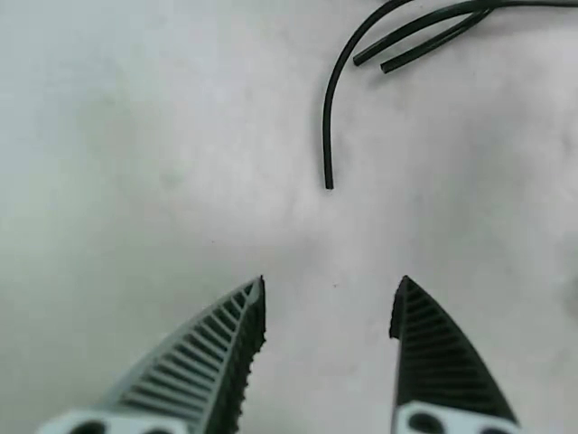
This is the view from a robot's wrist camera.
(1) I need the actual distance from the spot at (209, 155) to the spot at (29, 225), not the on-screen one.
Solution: About 9.4 cm
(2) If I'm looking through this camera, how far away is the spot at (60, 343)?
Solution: About 18.5 cm
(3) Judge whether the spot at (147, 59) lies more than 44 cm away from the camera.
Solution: No
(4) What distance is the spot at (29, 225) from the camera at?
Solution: About 19.3 cm
